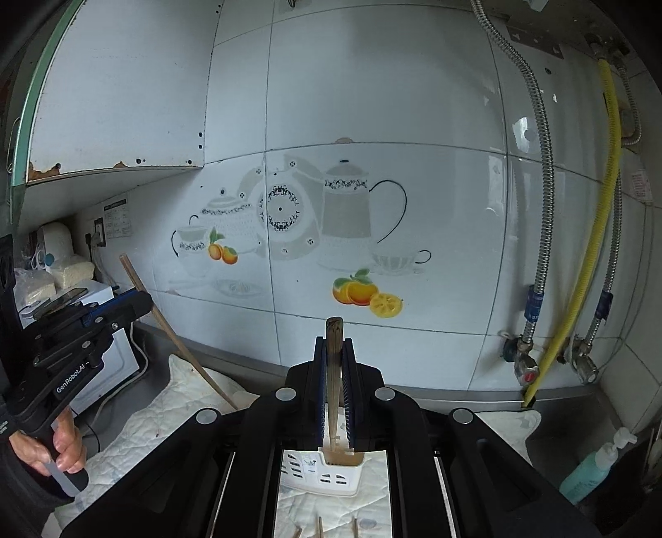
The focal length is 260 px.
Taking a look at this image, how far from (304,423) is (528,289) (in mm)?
356

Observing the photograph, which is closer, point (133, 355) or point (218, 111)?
point (218, 111)

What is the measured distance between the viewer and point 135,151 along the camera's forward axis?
0.742 ft

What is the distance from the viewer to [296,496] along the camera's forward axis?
281mm

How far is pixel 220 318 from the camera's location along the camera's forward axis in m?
0.46

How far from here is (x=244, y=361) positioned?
45.3 centimetres

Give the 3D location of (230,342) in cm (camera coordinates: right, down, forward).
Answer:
(-19.8, 12.1, 46.8)

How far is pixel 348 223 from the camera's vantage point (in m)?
0.33

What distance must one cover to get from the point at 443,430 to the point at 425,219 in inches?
11.00

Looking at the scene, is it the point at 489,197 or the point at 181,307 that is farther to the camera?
the point at 181,307

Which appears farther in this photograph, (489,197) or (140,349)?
(140,349)

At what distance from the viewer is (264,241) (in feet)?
1.22

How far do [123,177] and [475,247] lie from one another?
1.679ft

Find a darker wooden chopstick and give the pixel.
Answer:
(333, 339)

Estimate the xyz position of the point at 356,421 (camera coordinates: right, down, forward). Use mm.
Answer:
(8, 42, 68)

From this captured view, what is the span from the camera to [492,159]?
244 mm

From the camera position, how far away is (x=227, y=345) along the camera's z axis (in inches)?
18.62

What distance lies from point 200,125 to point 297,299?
0.34m

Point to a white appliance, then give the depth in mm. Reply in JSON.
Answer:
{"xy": [120, 356], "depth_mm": 464}

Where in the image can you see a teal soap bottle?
(592, 468)
